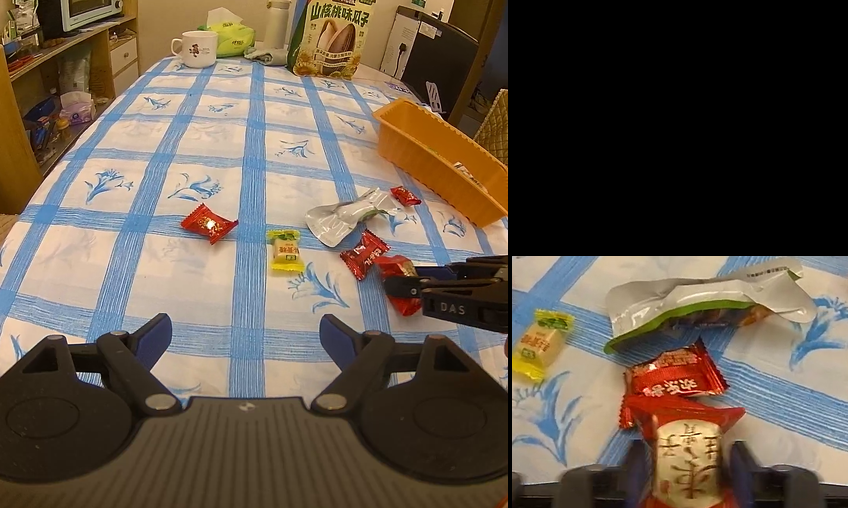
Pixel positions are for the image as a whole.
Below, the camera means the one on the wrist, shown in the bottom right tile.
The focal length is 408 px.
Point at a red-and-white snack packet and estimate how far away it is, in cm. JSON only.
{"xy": [683, 479], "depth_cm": 12.9}
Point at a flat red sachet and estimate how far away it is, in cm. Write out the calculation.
Location: (675, 378)
Edge pixels: (626, 371), (716, 366)
Apparent span = √((716 − 626)² + (371 − 366)²) = 90 px
True span ≈ 4.4 cm
Depth = focal length × true span ÷ apparent span = 408 × 4.4 ÷ 90 = 19.9 cm
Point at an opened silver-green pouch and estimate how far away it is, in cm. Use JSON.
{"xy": [704, 303], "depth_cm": 20.7}
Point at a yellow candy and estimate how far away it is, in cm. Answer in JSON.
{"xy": [537, 344], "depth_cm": 22.3}
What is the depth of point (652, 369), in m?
0.195
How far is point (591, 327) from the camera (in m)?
0.242
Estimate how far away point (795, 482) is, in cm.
8.7
